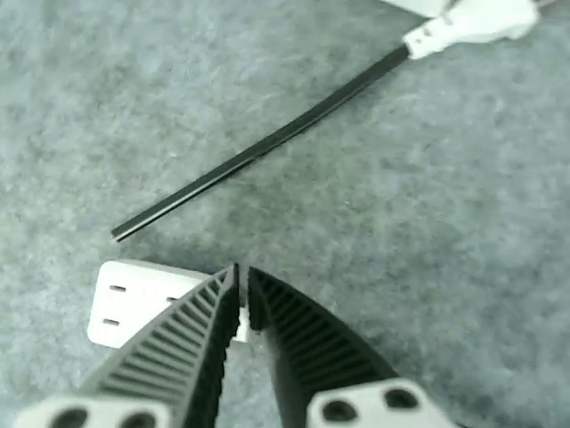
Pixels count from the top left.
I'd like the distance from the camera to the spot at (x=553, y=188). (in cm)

13.7

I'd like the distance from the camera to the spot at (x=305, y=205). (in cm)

15.1

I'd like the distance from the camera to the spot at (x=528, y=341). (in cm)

13.8

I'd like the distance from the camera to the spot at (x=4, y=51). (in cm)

17.4

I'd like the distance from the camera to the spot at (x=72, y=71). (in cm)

16.8

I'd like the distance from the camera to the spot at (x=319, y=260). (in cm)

15.0

